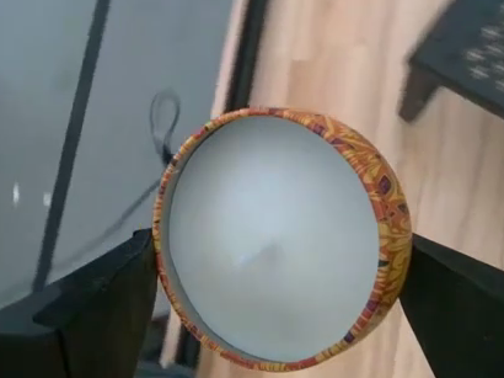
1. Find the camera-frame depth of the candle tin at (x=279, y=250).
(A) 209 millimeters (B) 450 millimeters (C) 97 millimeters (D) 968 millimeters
C
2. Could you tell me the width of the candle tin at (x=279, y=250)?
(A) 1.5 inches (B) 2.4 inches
B
